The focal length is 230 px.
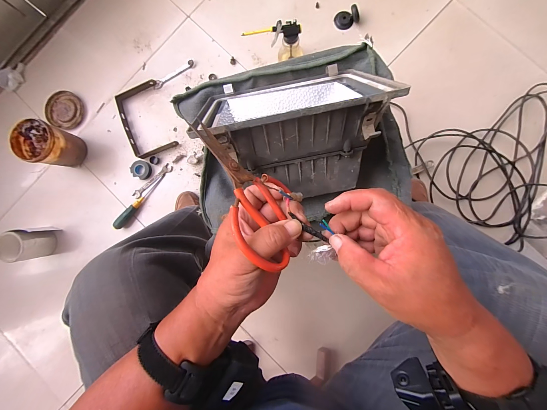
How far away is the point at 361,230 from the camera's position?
231 mm

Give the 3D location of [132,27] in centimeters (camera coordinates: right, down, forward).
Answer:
(-44.2, -55.8, 73.0)

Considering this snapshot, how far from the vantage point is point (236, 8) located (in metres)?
0.736

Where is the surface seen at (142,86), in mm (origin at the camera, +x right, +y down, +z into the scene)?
(-414, -375, 736)

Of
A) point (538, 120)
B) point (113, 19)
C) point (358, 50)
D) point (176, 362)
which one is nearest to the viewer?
point (176, 362)

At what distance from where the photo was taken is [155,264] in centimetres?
30.0

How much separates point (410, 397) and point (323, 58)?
1.520ft

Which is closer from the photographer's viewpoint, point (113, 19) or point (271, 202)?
point (271, 202)

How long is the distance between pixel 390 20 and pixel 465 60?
0.254 m

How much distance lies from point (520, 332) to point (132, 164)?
2.928ft

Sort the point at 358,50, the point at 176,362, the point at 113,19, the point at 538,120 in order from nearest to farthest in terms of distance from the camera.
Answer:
the point at 176,362
the point at 358,50
the point at 538,120
the point at 113,19

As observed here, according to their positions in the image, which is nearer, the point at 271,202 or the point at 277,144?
the point at 271,202

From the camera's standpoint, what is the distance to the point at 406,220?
0.592 feet

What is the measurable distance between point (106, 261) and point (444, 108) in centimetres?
93.1

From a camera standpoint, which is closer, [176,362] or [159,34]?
[176,362]

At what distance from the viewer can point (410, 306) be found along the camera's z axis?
6.90 inches

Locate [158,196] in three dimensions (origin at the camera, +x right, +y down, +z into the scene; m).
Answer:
(-0.371, -0.029, 0.754)

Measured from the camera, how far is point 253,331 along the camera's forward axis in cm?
72.4

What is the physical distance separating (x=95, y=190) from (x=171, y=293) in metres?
0.691

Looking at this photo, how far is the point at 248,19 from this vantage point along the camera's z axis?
0.736 m

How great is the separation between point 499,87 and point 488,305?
757mm

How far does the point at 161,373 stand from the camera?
211 mm

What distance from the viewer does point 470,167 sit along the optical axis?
2.227 ft
